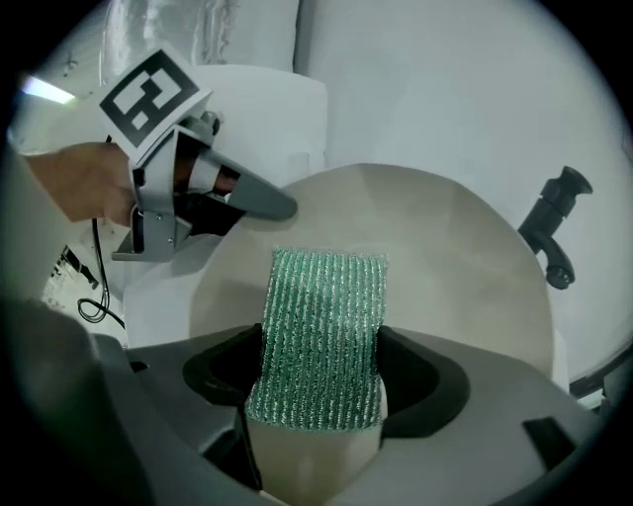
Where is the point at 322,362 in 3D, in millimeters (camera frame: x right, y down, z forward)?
(3, 60, 72)

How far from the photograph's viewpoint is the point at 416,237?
16.7 centimetres

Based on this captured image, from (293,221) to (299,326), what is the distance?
11.7 centimetres

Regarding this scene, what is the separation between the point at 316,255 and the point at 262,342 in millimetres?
64

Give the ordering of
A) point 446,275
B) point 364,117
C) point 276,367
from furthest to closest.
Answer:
point 364,117, point 446,275, point 276,367

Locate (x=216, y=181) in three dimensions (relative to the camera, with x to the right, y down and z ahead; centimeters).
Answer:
(-7.6, -5.4, 9.4)

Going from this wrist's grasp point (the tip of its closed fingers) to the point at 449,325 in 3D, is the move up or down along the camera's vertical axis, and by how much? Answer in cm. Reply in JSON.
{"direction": "down", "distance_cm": 3.7}

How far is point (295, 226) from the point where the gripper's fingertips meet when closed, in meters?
0.106

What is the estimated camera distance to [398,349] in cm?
5.7

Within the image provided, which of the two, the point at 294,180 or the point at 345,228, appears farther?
the point at 294,180

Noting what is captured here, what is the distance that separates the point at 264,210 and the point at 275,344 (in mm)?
106

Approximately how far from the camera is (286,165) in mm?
269

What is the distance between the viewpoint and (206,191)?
92mm

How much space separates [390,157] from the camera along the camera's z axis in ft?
0.794

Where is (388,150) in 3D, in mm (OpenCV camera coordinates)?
(135, -196, 237)

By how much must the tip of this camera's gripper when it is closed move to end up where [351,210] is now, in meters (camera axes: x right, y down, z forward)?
(0.049, -0.105, 0.072)

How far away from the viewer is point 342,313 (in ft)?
0.276

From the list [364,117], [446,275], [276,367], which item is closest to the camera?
[276,367]

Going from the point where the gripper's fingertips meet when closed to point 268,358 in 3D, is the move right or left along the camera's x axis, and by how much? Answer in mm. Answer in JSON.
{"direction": "left", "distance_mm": 21}

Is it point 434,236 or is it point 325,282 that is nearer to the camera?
point 325,282

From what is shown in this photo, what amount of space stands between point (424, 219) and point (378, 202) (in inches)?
2.46

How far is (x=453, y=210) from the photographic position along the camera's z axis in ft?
0.449

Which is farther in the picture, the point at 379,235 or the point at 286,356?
the point at 379,235

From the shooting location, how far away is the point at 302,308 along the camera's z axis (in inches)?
3.43

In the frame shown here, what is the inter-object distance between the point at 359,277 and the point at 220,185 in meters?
0.122

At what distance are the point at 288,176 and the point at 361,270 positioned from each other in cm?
26.9

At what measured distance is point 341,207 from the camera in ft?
0.578
